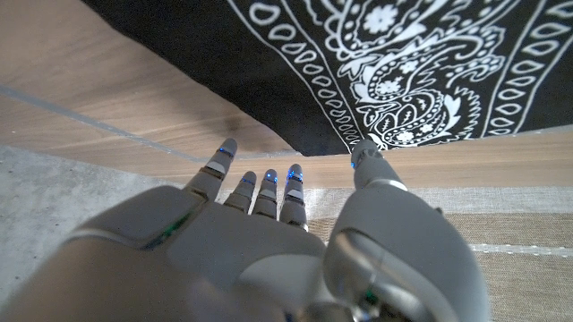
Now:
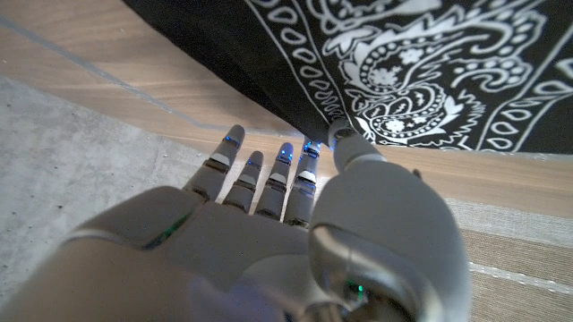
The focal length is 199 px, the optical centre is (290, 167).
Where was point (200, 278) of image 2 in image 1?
on the gripper
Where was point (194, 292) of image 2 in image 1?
on the gripper
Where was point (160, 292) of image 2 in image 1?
on the gripper
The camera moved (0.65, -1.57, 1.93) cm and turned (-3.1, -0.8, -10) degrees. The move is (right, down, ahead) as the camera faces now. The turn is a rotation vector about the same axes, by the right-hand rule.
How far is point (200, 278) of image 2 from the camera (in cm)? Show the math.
Same point in image 1: it moves with the camera, so can't triangulate
Depth ≈ 5.5 cm
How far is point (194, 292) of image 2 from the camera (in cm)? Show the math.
Same point in image 1: it moves with the camera, so can't triangulate
Depth ≈ 5.2 cm
